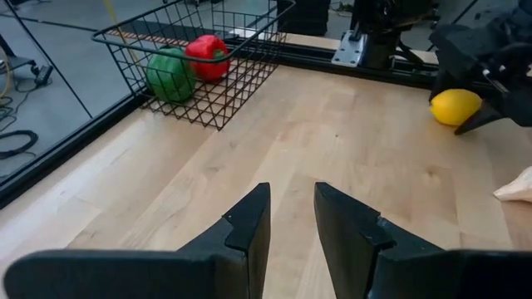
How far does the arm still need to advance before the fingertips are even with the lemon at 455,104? Along the gripper's pointing direction, the lemon at 455,104 lies ahead of the fingertips by 28.1 cm.
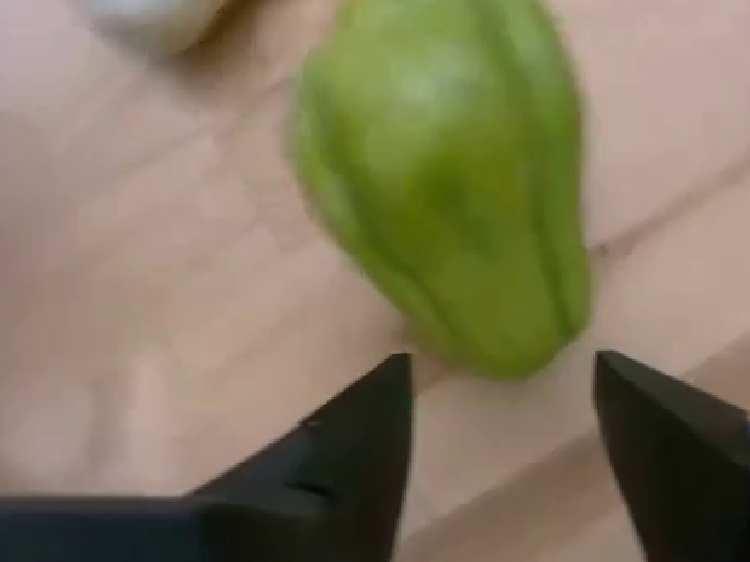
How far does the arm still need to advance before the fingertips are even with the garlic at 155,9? Along the gripper's pointing direction, the garlic at 155,9 lies ahead of the fingertips by 6.0 cm.
